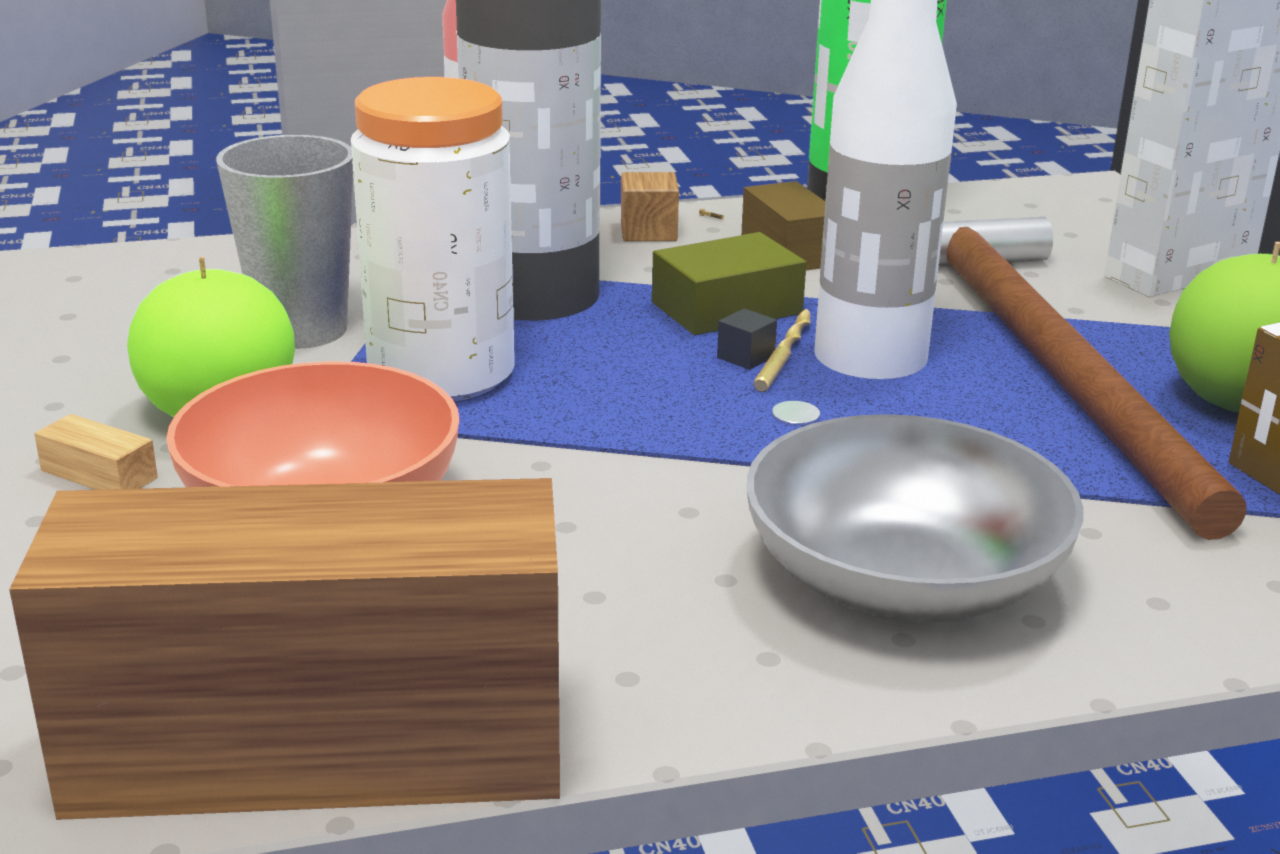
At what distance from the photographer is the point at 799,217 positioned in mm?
935

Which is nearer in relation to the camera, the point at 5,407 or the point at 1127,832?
the point at 5,407

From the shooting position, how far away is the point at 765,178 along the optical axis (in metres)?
3.440

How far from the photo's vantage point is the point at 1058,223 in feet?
3.377

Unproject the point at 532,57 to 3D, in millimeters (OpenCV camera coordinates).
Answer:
(-55, -188, 804)

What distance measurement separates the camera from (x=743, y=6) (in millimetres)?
3958

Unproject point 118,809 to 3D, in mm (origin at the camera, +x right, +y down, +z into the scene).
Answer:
(-171, 126, 519)

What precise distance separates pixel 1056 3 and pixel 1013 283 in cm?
309.4

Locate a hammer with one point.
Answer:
(1088, 369)

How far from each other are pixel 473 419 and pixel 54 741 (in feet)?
0.994

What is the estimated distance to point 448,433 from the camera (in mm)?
664

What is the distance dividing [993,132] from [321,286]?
10.393 ft

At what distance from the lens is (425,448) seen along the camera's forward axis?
0.704 metres

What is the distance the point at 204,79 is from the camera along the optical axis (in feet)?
13.289

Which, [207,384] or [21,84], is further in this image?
[21,84]

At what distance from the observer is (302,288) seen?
82.2 cm

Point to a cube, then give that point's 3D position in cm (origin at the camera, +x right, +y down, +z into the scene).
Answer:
[649, 206], at (0.6, -13.6, 97.7)

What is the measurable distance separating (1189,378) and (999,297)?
5.06 inches

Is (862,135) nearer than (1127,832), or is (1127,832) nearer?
(862,135)
